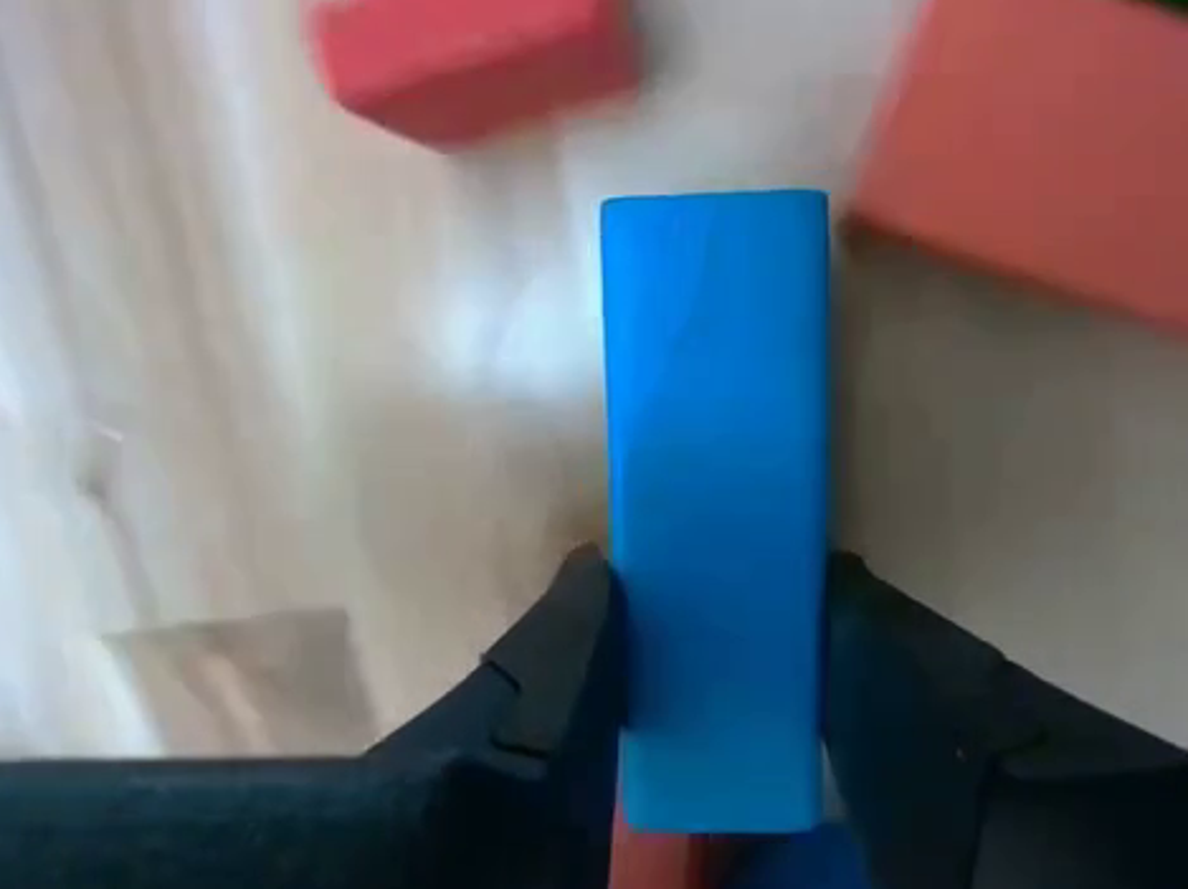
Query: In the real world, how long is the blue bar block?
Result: 2.8 in
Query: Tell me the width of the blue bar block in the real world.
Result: 0.9 in
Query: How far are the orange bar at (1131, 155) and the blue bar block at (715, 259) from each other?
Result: 1.8 in
